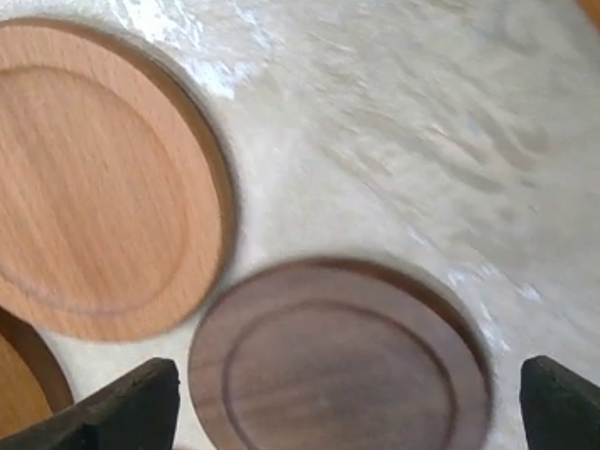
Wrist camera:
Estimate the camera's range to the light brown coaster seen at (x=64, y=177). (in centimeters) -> 18.1 centimeters.
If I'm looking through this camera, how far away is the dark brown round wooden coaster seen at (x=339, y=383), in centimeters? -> 18.6 centimeters.
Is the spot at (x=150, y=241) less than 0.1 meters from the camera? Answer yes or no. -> No.
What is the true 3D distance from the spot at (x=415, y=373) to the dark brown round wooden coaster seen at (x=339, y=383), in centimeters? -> 2.2 centimeters.
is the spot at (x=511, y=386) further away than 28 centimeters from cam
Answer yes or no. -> No.
